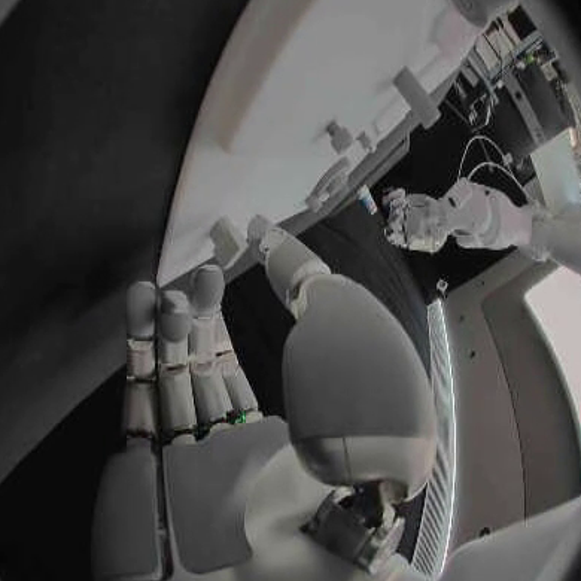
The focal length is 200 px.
[request] What distance is pixel (90, 312) from the camera at? Measure in mm.
[reply] 82
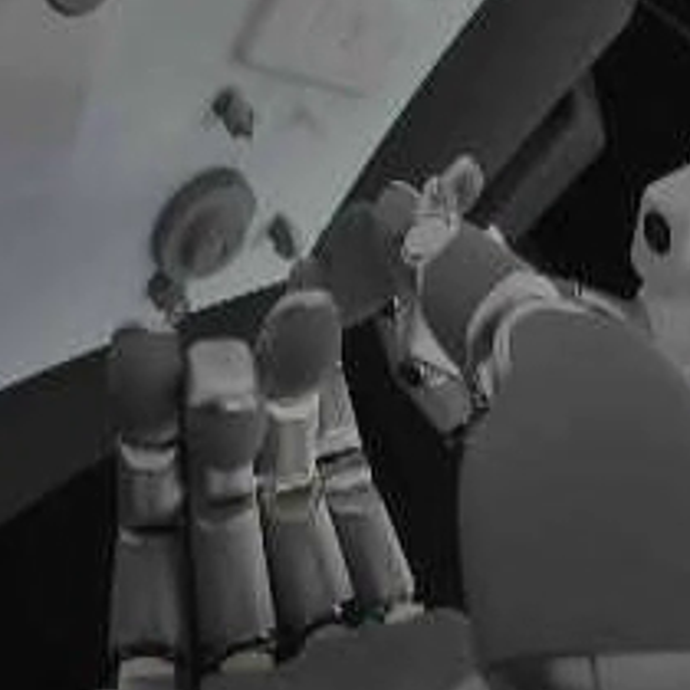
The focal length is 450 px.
[request] What distance is pixel (202, 284) from the camera at? Measure in mm.
[reply] 288
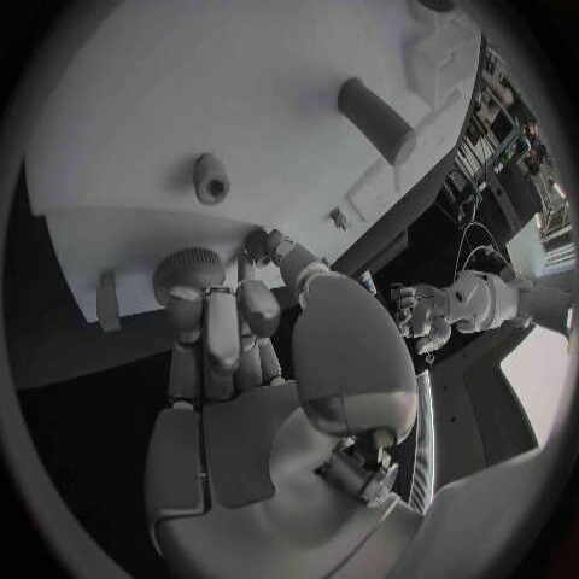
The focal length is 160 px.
[request] What distance is pixel (214, 252) from the camera at? Measure in mm.
[reply] 118
